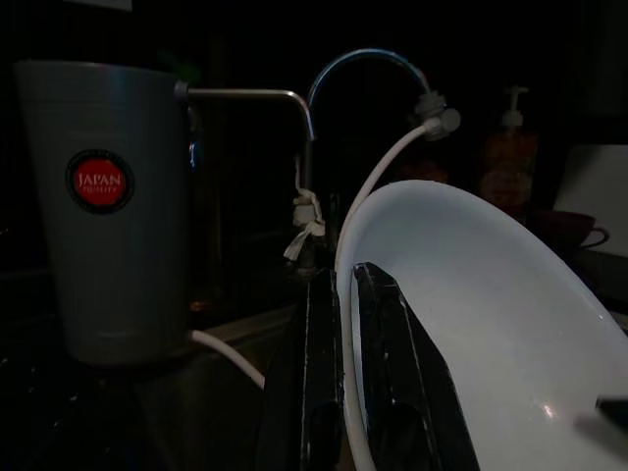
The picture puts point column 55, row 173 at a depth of 31.1 cm.
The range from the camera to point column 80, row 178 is 31.2 cm.
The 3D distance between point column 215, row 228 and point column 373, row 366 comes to 41.8 cm.
